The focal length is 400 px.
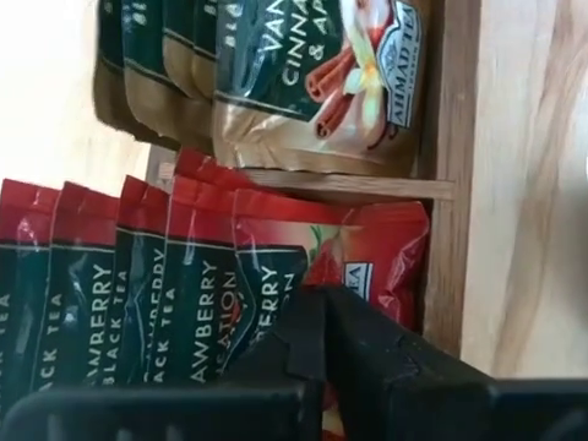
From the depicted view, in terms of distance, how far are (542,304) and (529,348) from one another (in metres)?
0.012

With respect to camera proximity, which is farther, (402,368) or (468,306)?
(468,306)

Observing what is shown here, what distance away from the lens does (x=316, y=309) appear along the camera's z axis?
8.6cm

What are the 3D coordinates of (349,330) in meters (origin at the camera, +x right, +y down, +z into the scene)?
(0.011, 0.021, 0.077)

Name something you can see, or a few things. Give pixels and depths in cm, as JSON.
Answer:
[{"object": "tea sachets", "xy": [200, 294], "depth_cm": 9.3}]

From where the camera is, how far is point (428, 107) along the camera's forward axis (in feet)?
0.324

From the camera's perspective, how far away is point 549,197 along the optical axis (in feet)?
0.347

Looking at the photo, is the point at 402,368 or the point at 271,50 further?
the point at 271,50

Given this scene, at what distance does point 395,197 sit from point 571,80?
60mm

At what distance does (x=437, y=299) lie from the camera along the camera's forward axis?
95 mm

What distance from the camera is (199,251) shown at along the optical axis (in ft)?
0.302

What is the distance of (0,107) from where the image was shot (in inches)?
5.38

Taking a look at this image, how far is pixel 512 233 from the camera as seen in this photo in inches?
4.20

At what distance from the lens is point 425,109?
9.9 centimetres

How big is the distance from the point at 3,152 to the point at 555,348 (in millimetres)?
183

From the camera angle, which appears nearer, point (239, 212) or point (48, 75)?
point (239, 212)

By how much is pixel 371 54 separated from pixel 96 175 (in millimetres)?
94

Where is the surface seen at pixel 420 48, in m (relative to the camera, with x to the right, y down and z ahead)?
(0.030, -0.040, 0.094)
